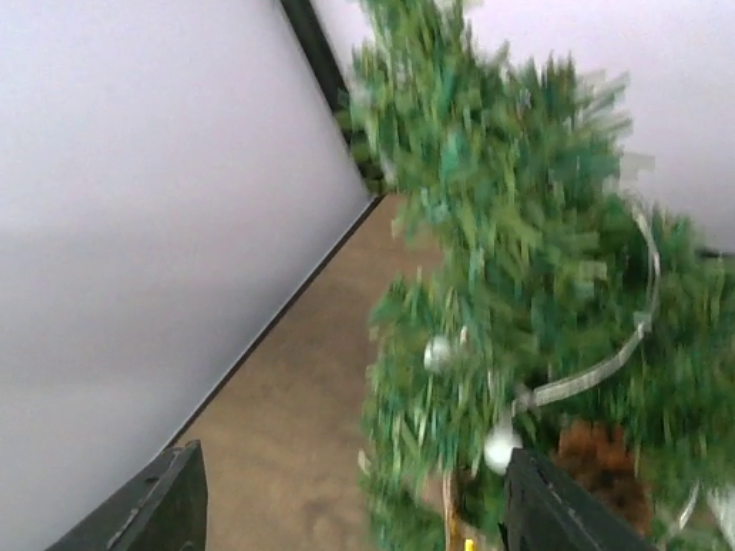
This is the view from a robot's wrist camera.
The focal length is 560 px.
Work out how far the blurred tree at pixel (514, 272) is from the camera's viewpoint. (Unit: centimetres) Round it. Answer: 16
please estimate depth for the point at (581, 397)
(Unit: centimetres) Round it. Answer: 21
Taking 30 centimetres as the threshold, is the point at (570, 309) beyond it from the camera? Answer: No
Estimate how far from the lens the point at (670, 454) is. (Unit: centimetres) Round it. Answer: 20
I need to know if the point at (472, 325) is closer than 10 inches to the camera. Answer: Yes
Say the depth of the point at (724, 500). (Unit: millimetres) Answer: 250
